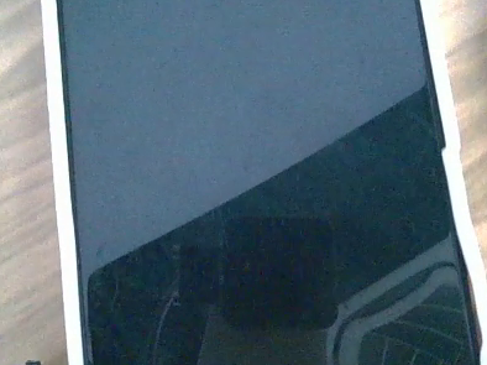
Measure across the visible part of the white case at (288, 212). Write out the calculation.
Real span ≈ 7.9 cm
Endpoints: (59, 230), (463, 199)
Span in the image = √((463 − 59)² + (230 − 199)²) = 405 px
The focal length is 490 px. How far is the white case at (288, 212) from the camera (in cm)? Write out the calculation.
Distance = focal length × real span ÷ span in the image = 490 × 7.9 ÷ 405 = 9.6 cm
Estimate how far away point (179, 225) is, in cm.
9.4
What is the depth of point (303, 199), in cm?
9.5
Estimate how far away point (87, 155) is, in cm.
9.5
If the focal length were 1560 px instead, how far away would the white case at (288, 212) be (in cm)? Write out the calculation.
Distance = focal length × real span ÷ span in the image = 1560 × 7.9 ÷ 405 = 30.4 cm
